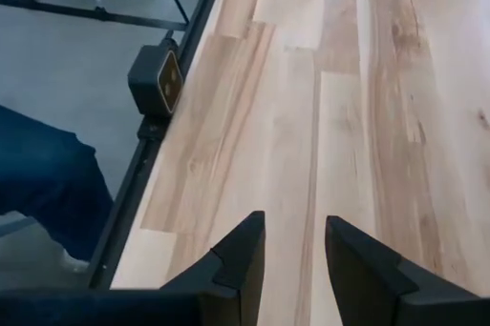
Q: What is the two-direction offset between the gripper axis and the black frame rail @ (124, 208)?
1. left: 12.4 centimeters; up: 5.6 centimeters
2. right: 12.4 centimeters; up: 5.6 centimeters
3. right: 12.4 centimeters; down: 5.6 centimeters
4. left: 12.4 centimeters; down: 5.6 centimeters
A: 4
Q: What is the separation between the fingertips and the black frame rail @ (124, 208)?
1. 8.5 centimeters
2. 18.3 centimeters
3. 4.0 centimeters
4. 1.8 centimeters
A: 2
